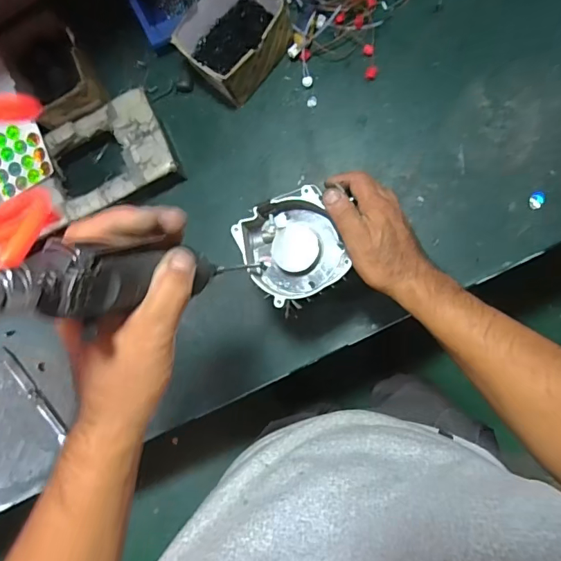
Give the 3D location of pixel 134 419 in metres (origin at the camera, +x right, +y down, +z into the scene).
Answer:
(-0.094, 0.090, 0.295)

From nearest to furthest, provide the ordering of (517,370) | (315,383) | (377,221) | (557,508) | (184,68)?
(557,508)
(517,370)
(377,221)
(184,68)
(315,383)

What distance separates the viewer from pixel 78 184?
772 mm

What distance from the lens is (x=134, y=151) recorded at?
694 millimetres

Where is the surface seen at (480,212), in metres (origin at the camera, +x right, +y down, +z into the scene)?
(0.293, -0.099, 0.669)

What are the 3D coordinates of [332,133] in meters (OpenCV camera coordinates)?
(0.081, -0.228, 0.705)

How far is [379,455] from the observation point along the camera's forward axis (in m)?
0.330

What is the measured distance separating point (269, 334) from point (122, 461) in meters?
0.415

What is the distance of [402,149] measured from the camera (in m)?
0.680

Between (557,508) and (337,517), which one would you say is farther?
(337,517)

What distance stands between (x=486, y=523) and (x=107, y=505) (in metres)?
0.229

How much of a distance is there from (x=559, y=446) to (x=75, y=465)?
0.339 meters

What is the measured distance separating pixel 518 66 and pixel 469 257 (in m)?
0.291

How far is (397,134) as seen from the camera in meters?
0.684

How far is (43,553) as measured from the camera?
28.0 centimetres

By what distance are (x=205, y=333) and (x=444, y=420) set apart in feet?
1.216

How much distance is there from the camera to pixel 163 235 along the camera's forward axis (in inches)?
11.90

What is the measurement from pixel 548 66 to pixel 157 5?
621mm

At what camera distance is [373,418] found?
0.408 meters

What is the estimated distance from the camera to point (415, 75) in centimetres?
68.4

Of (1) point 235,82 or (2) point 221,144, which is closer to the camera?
(1) point 235,82

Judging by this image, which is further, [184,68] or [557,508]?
[184,68]

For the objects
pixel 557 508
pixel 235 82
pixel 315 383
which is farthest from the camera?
pixel 315 383
